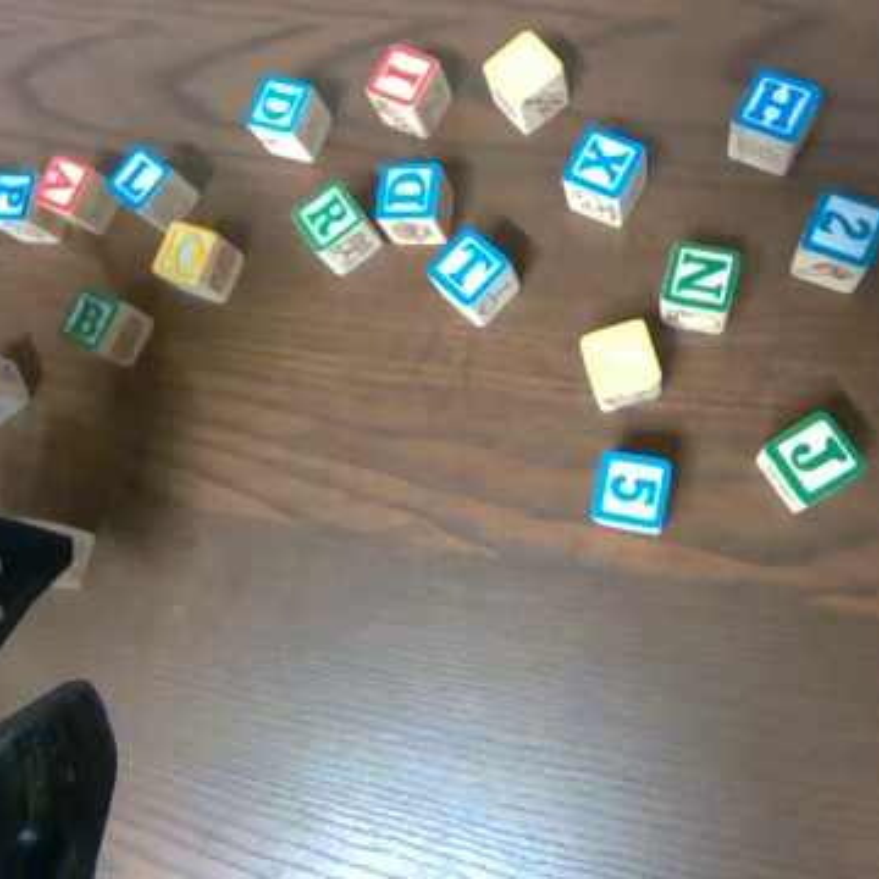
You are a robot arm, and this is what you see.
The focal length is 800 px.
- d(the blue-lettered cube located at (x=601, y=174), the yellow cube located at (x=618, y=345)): 8 cm
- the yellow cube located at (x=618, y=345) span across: 3 cm
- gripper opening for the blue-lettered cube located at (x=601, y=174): 4 cm
